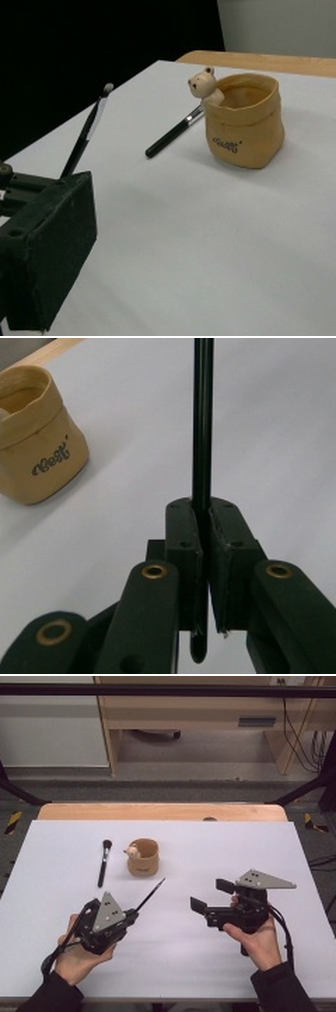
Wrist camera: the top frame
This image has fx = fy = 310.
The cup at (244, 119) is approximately 7.4 cm in width.
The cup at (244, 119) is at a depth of 28.3 cm.
